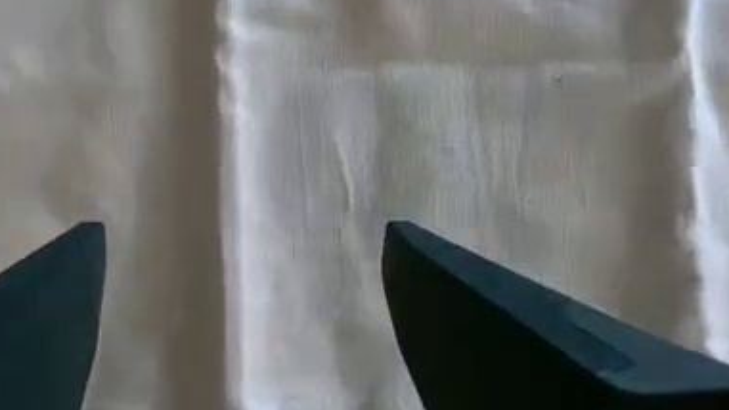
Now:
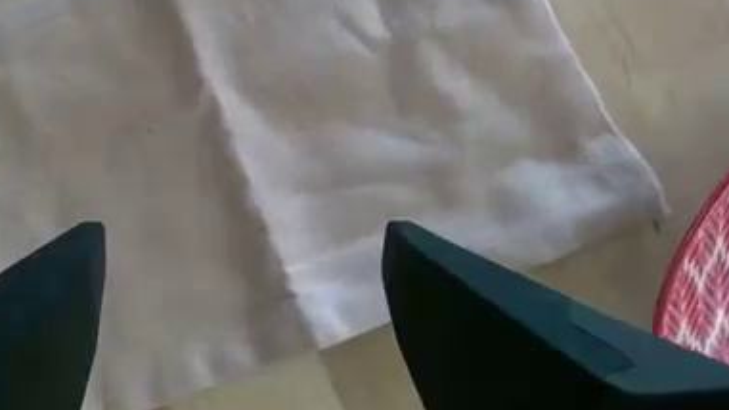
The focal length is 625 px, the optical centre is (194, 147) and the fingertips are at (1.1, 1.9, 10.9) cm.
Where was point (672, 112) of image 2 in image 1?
out of view
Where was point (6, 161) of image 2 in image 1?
[327, 38]
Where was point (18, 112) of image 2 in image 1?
out of view
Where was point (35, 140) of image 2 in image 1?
[379, 26]
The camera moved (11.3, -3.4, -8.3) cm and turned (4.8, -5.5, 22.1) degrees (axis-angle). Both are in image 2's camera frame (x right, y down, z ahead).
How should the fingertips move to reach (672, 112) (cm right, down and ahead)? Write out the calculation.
Same point in image 1: out of view, so can't triangulate
Depth by eye ≈ 20.1 cm
Right of the camera ≈ 15.6 cm
Down from the camera ≈ -1.1 cm
Offset = (right, down, depth) − fingertips = (15.6, -1.1, 20.1) − (1.1, 1.9, 10.9) = (14.5, -3.0, 9.2) cm
Between the fingers? no
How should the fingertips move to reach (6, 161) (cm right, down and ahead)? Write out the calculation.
Same point in image 1: (327, 38)
Lens distortion: small
Corrected for the turn = (327, 38) rotated by (-4.8, 5.5, -22.1) degrees = (346, 35)
Disparity in x = 346 − 6 = 340 px
Pixels from centre = 346 − 194 = 152 px
Depth = (focal length × move right − pixels from centre × move ahead) / disparity = (625 × 11.3 − 152 × (-8.3)) / 340 = (7062.5 − (-1261.6)) / 340 = 8324.1 / 340 = 24.5 cm
Right of the camera = (x − centre x) × depth / focal length = (6 − 194) × 24.5 / 625 = -7.4 cm
Down from the camera = (y − centre y) × depth / focal length = (161 − 147) × 24.5 / 625 = 0.5 cm
Offset = (right, down, depth) − fingertips = (-7.4, 0.5, 24.5) − (1.1, 1.9, 10.9) = (-8.5, -1.4, 13.6) cm
Between the fingers? no
